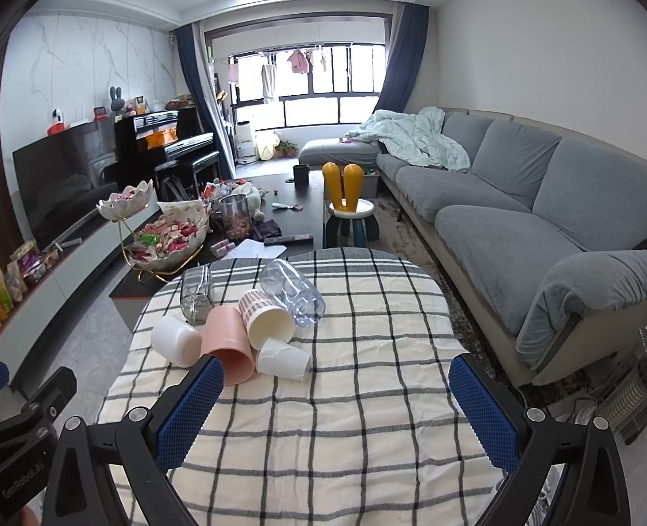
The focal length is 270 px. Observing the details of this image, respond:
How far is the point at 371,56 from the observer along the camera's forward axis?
3562 mm

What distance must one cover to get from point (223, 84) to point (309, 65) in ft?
4.62

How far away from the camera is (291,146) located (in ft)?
14.66

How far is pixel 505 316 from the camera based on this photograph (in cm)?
61.8

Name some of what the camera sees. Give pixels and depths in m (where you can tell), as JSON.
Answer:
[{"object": "pink cup", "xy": [227, 343], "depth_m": 0.310}, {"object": "grey sofa", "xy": [530, 213]}, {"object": "small white cup", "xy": [283, 358], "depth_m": 0.325}]

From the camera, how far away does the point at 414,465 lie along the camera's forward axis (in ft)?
0.73

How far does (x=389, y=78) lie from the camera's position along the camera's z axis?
8.639 feet

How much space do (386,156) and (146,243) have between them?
188.4 centimetres

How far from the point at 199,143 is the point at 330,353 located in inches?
116.36

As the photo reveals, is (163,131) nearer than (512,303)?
No

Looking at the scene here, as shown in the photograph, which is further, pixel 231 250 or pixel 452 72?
pixel 452 72

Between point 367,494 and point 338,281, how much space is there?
0.38 meters

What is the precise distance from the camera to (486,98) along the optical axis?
1.76m

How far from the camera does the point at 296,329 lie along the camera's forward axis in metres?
0.42

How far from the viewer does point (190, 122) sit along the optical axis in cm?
284.5

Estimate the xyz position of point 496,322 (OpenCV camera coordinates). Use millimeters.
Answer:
(526, 177, 697)

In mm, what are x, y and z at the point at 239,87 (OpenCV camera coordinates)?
(-1420, -2930, 3691)
